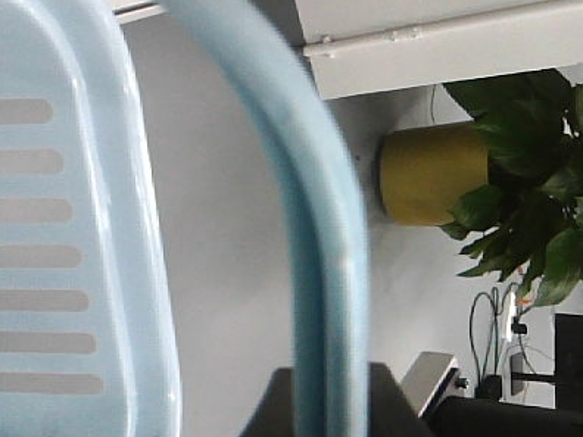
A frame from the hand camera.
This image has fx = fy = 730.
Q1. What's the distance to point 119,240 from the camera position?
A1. Along the camera's viewing axis, point 119,240 is 25.0 cm out.

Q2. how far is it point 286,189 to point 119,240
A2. The Euclidean distance from point 286,189 to point 119,240 measures 17.6 cm.

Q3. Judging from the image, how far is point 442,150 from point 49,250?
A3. In the real scene, point 442,150 and point 49,250 are separated by 138.9 cm, point to point.

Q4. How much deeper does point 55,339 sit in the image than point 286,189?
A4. The camera's distance to point 55,339 is greater than its distance to point 286,189 by 17.8 cm.

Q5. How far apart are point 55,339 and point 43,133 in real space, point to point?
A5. The segment joining point 55,339 and point 43,133 has a length of 7.4 cm.

